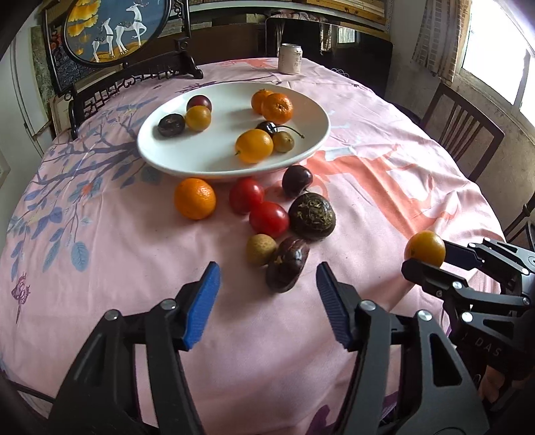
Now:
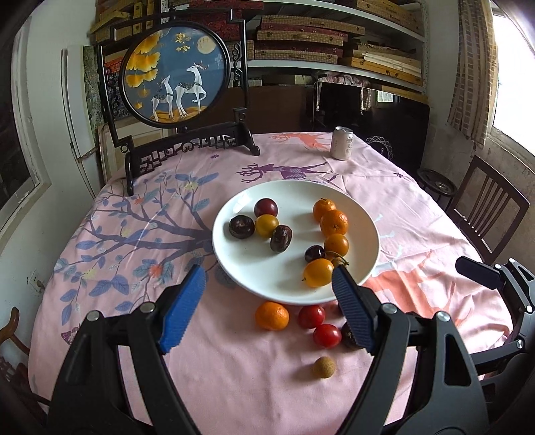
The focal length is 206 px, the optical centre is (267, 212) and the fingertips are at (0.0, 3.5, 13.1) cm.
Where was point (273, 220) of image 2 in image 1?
[204, 110]
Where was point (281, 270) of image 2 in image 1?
[212, 154]
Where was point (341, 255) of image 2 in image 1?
[280, 123]
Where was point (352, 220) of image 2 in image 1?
[297, 108]
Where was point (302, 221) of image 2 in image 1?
[241, 114]
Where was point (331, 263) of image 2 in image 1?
[268, 134]
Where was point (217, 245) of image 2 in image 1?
[141, 142]
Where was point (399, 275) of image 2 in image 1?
[360, 160]
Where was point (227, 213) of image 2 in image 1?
[157, 116]
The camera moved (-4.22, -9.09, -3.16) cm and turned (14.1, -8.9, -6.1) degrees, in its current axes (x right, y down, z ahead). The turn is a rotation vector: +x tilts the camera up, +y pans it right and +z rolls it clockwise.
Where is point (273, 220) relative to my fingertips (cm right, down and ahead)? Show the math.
Same point in image 1: (204, 110)
Lens distortion: too large to triangulate
Depth ≈ 30.7 cm
Right of the camera = (x − centre x) × depth / focal length = (273 − 267) × 30.7 / 206 = 0.9 cm
Down from the camera = (y − centre y) × depth / focal length = (220 − 212) × 30.7 / 206 = 1.2 cm
Offset = (right, down, depth) − fingertips = (0.9, 1.2, 30.7) − (0.0, 3.5, 13.1) = (0.9, -2.3, 17.6) cm
If I closed now, would that point be between the fingertips? no
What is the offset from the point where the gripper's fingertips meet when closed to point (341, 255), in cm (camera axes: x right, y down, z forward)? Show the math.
Same point in image 1: (280, 123)
Lens distortion: too large to triangulate
Depth ≈ 26.7 cm
Right of the camera ≈ 10.3 cm
Down from the camera ≈ 6.0 cm
Offset = (right, down, depth) − fingertips = (10.3, 6.0, 26.7) − (0.0, 3.5, 13.1) = (10.3, 2.5, 13.6) cm
If I closed now, would that point be between the fingertips? no
